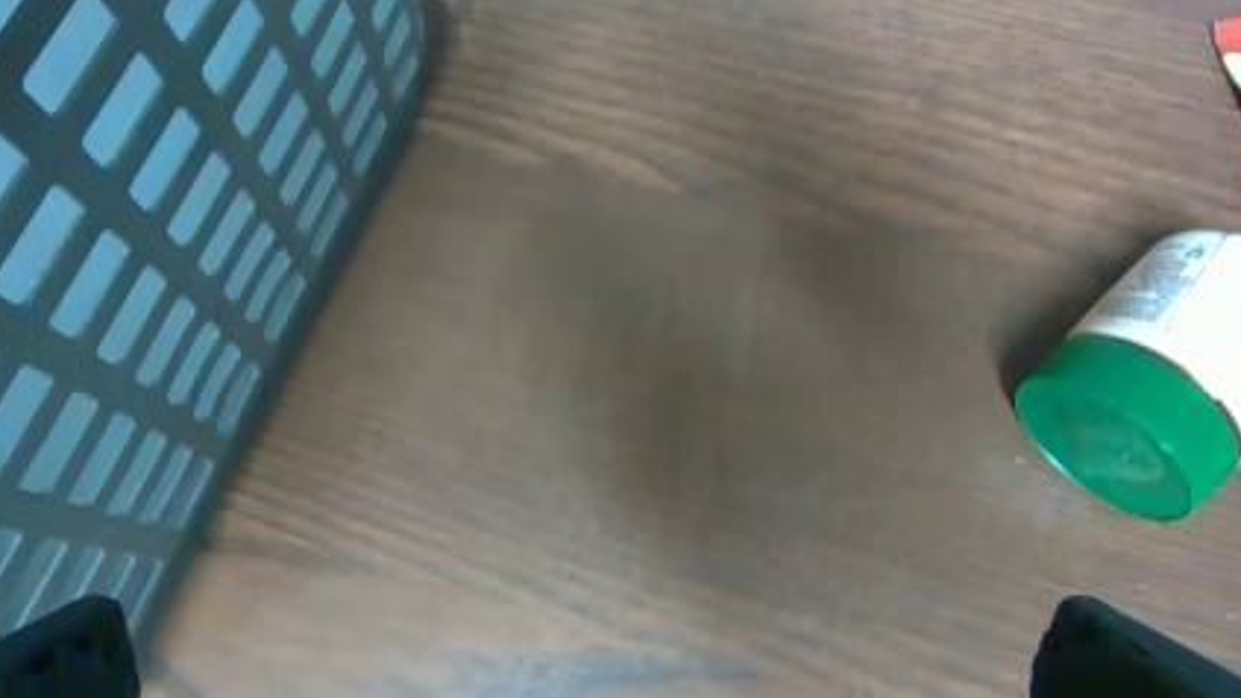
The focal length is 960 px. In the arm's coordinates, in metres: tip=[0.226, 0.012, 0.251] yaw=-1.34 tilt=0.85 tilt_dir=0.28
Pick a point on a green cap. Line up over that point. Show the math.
Green cap: at (1119, 417)
Going straight down, the gripper lands at: (614, 688)
Error right in the picture ≈ 0.163 m
Error up in the picture ≈ 0.079 m
Picture right, in the arm's axes = (cos(yaw), sin(yaw)) = (cos(-1.34), sin(-1.34)) = (0.229, -0.973)
Picture up, in the arm's axes = (-sin(yaw), cos(yaw)) = (0.973, 0.229)
Move = error right × picture right + error up × picture up = 0.163 × (0.229, -0.973) + 0.079 × (0.973, 0.229) = (0.114, -0.141) m
Target = tip + move = (0.226, 0.012) + (0.114, -0.141) = (0.340, -0.129) m
Length of the move = √(0.114² + (-0.141)²) = 0.181 m
Lined up already (within 0.02 m)? 0.181 ≥ 0.02, so no
